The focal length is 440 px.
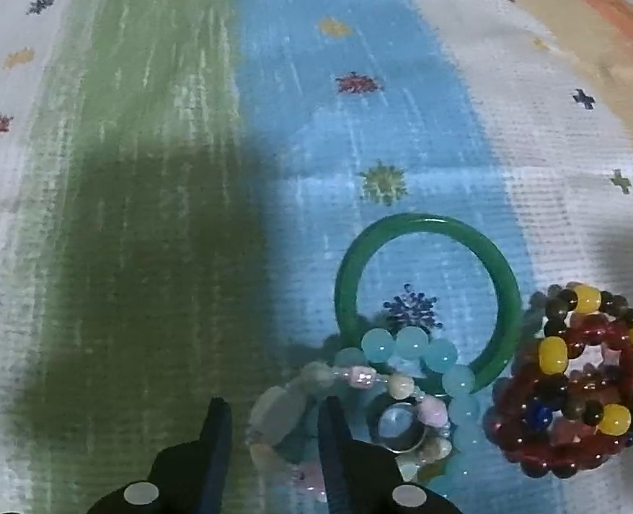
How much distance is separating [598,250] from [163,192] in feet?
0.657

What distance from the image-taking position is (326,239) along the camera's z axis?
0.173 meters

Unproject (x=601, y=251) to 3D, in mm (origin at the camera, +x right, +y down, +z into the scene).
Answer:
(139, -7, 184)

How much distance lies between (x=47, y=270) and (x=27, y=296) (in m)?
0.013

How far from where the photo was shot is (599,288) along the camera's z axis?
6.91 inches

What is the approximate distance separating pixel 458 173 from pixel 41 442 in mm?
202

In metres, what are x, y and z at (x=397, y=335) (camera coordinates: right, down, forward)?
(0.029, 0.028, 0.156)

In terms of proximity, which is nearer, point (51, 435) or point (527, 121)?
point (51, 435)

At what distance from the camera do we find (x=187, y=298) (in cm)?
15.6

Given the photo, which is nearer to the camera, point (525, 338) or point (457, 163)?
point (525, 338)

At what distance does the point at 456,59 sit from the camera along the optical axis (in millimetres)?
228

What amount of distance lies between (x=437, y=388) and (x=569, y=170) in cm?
13.9

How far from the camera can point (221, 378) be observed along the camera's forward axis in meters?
0.145

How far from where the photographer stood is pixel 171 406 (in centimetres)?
13.7

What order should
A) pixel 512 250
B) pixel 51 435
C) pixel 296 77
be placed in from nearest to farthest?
1. pixel 51 435
2. pixel 512 250
3. pixel 296 77

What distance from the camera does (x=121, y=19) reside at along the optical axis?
0.720ft

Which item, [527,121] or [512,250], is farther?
[527,121]

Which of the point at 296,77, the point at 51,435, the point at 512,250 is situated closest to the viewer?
the point at 51,435

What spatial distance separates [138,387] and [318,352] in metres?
0.064

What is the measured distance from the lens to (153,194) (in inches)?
6.78

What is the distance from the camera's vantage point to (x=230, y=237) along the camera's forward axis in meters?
0.169

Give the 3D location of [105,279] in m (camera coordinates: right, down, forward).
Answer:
(-0.079, 0.007, 0.153)

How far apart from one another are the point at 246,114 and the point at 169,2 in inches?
4.42
